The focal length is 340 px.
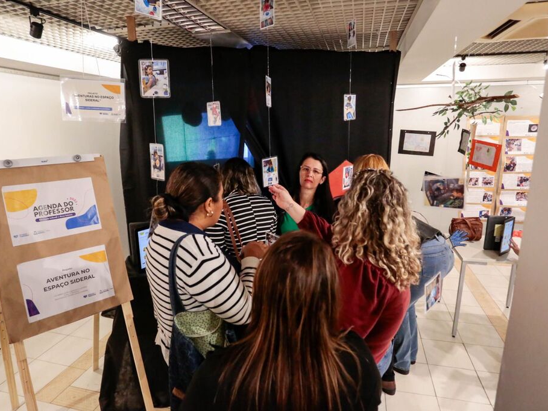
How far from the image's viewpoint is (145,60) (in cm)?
227

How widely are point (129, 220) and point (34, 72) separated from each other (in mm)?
1565

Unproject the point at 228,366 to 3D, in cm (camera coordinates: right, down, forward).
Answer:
(-11, 40, 83)

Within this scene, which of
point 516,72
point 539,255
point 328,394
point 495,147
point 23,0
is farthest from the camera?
point 516,72

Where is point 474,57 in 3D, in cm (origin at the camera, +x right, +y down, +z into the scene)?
(230, -170, 395)

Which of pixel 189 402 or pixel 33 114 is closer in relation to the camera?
pixel 189 402

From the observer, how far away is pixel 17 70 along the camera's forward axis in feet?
9.06

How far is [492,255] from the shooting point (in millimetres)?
2811

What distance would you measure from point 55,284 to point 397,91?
5.09 metres

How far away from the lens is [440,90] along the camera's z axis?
5.08m

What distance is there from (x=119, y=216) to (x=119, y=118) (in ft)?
7.02

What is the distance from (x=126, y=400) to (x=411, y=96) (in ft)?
16.9

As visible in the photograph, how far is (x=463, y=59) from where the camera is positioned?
3.94m

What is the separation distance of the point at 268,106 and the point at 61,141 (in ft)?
6.69

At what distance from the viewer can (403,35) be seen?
9.01 feet

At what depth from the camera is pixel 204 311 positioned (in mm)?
1214

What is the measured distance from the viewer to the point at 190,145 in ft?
9.33

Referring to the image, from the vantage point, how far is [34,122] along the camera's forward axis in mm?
2903

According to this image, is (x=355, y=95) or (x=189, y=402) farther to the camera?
(x=355, y=95)

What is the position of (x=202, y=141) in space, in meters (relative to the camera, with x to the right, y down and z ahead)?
(-0.61, -0.55, 2.86)

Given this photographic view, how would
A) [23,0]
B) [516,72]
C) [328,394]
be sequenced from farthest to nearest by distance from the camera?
[516,72] → [23,0] → [328,394]

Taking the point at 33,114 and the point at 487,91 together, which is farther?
the point at 487,91

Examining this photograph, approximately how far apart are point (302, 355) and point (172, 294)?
584mm
